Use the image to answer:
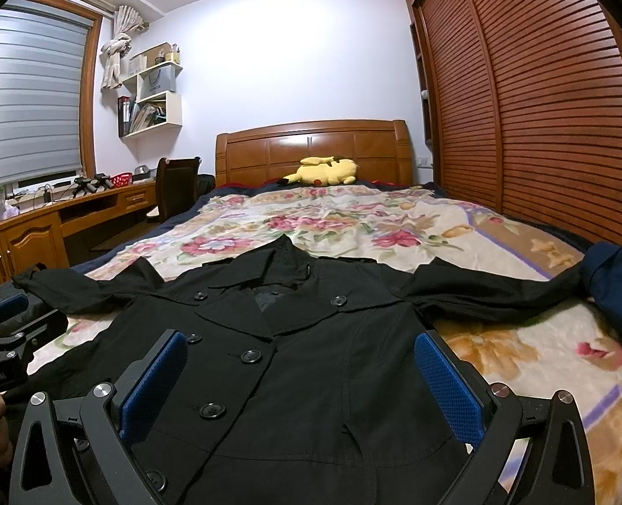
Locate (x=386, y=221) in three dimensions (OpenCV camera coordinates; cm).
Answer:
(24.9, -10.2, 88.1)

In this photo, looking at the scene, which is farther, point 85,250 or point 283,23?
point 283,23

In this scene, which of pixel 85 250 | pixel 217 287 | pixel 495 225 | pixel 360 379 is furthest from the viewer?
pixel 85 250

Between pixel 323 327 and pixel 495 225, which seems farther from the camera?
pixel 495 225

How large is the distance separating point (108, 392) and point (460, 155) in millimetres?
1518

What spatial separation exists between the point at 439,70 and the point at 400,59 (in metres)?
0.59

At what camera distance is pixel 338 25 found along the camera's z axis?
1.58 meters

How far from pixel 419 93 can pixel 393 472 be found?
2.22 metres

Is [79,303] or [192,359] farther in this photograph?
[79,303]

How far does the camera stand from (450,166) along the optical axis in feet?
4.44

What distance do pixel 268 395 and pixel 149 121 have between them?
2294 mm

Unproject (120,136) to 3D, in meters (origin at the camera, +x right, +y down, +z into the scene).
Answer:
(-1.581, -0.978, 1.716)

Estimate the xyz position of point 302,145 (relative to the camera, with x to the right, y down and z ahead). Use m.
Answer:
(-0.054, -0.754, 1.831)

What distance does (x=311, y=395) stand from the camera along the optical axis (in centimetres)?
22.8

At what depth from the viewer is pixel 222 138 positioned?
1894 millimetres

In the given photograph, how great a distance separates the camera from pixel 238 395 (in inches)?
8.93

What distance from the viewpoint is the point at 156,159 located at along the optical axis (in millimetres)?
2006

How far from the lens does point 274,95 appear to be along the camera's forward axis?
180.4 cm

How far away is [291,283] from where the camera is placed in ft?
1.57

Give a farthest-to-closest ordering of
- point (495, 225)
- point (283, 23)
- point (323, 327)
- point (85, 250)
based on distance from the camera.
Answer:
point (283, 23) > point (85, 250) > point (495, 225) > point (323, 327)

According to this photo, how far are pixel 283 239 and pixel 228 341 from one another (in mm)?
331

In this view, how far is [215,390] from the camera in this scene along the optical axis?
234 millimetres

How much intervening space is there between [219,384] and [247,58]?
7.378 feet
